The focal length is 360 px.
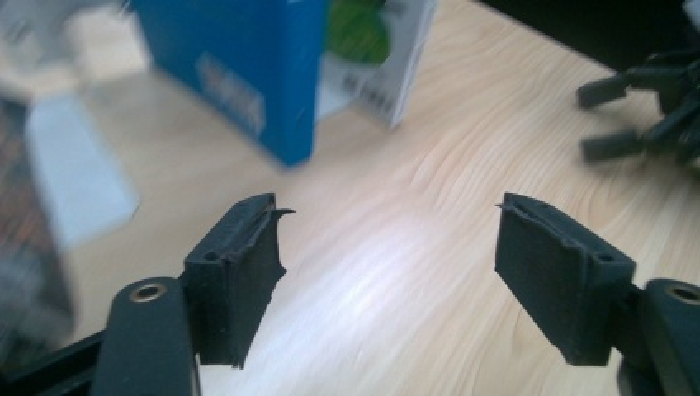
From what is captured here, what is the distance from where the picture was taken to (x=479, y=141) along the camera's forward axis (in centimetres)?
31.5

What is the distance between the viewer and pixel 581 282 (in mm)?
69

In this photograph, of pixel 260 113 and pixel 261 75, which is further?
pixel 260 113

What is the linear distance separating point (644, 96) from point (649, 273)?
260 mm

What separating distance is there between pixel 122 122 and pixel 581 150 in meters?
0.371

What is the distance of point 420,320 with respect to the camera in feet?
0.677

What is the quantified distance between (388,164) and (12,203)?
0.743 feet

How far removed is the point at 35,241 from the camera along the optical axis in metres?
0.182

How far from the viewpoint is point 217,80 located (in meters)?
0.250

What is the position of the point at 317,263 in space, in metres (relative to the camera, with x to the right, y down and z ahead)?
(-0.020, 0.040, 0.219)

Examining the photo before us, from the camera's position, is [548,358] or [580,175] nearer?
[548,358]

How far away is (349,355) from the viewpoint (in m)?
0.189

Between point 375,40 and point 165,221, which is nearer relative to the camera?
point 165,221

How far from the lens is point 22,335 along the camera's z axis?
5.84 inches

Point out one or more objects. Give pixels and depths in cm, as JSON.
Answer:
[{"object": "grey bookend plate", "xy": [75, 174], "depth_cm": 23.1}, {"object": "blue book", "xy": [230, 75], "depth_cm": 23.3}]

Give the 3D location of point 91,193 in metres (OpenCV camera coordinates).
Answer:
(-0.163, -0.002, 0.224)

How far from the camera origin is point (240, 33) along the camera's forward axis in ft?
0.659

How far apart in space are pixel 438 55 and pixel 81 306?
0.384 meters
